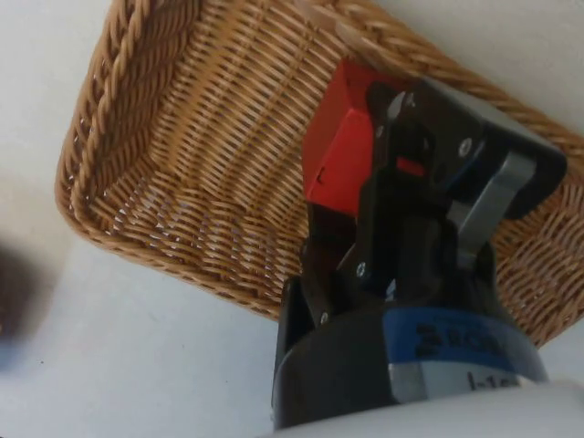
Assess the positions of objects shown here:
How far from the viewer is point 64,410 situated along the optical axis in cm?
57.5

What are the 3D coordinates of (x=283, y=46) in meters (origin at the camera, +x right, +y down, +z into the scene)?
(-0.005, -0.095, 0.289)

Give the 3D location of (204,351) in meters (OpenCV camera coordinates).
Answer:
(-0.078, 0.108, 0.489)

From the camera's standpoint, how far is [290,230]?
36.8cm

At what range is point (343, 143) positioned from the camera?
0.226 m

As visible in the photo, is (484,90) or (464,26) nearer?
(484,90)

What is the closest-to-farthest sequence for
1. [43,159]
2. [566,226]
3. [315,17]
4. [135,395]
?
[315,17]
[566,226]
[43,159]
[135,395]

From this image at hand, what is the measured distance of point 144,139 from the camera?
32.2 cm

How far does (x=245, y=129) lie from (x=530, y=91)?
0.158 meters

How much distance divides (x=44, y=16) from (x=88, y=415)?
0.421 meters

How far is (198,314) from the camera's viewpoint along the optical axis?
1.495 feet

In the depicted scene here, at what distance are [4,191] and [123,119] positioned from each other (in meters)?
0.154

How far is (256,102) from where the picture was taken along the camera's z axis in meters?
0.310

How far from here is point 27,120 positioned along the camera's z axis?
0.346m

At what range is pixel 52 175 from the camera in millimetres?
373

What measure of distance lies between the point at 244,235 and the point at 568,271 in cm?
20.0

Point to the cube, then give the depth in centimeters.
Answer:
(340, 154), 22.9 centimeters

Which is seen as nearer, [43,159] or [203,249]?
[203,249]
